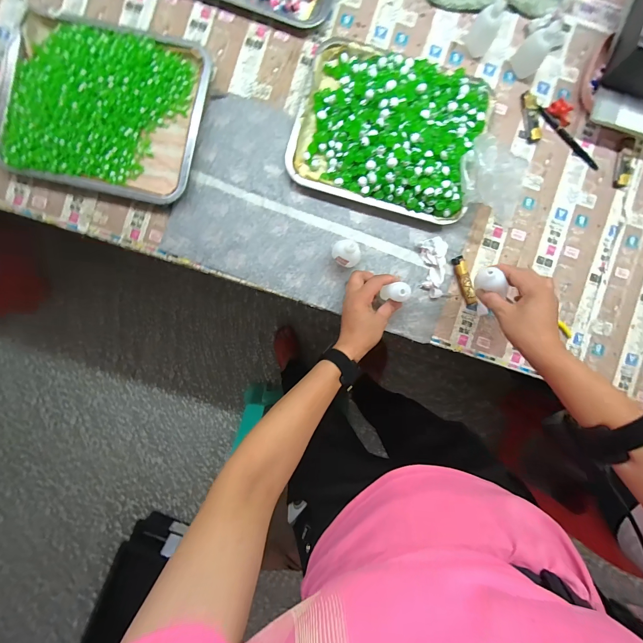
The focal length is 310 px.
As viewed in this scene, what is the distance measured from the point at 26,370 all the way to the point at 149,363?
0.551 metres

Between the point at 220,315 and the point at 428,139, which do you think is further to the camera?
the point at 220,315

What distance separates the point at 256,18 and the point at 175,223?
36.1 centimetres

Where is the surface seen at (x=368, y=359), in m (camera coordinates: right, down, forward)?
(0.173, 0.138, 1.153)

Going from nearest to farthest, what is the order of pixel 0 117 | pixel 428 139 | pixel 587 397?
pixel 587 397
pixel 428 139
pixel 0 117

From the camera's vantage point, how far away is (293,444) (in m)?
0.355

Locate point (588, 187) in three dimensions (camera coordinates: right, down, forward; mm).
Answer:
(447, -225, 503)

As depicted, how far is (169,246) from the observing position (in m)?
0.501

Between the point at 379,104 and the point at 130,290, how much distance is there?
44.25 inches

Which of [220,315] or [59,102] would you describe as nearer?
[59,102]

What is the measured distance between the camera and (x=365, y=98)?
0.450 m

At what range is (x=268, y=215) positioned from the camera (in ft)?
1.632

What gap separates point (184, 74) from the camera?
0.472m

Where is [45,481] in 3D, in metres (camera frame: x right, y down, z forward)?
(-1.132, 0.650, 1.288)

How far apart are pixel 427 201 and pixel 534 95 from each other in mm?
257

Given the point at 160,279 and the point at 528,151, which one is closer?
the point at 528,151

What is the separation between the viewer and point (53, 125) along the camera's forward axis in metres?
0.458

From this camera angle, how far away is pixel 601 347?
1.695 ft

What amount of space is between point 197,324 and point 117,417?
514 millimetres

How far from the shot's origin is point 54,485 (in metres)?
1.270

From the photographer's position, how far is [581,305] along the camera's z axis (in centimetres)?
51.7

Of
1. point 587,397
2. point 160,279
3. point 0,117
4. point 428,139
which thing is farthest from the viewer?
point 160,279

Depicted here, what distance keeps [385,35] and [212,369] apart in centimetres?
111.1
